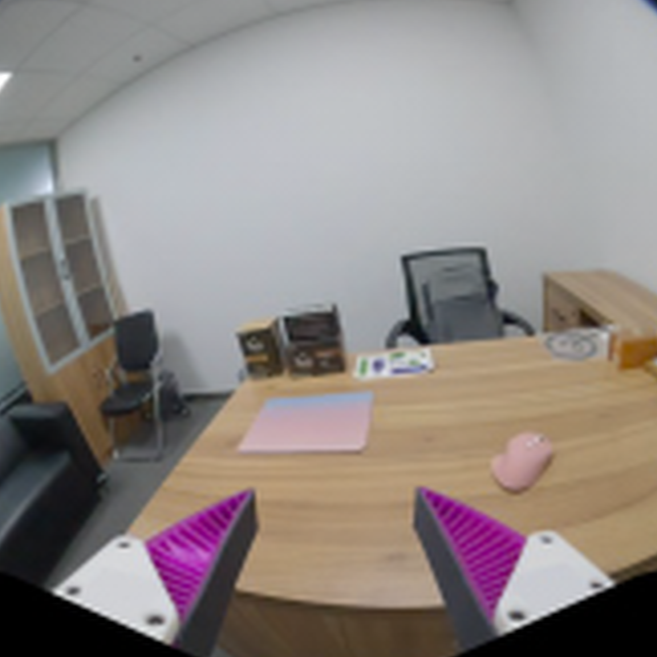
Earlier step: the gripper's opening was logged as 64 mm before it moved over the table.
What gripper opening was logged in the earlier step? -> The logged gripper opening was 64 mm.
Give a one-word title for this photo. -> Office
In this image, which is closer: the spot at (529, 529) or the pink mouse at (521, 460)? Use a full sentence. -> Comparing the spot at (529, 529) and the pink mouse at (521, 460), the smaller distance from the camera belongs to the spot at (529, 529).
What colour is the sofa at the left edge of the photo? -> Black
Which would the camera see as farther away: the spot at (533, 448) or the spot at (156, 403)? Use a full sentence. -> As for the spot at (533, 448) and the spot at (156, 403), the farther away is the spot at (156, 403).
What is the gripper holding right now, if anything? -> The gripper is not holding anything.
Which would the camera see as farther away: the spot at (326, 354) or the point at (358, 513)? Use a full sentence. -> Looking at the spot at (326, 354) and the point at (358, 513), the one further back is the spot at (326, 354).
